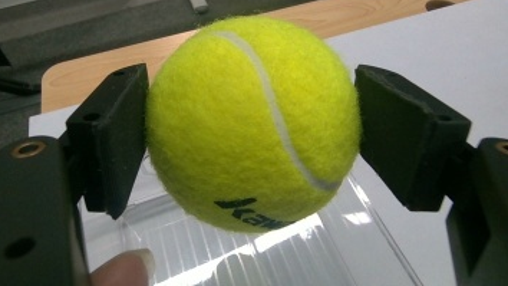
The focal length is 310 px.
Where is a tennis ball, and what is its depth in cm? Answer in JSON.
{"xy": [253, 115], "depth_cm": 6.5}
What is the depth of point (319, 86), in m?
0.07
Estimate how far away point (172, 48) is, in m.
0.41
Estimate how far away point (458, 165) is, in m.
0.07
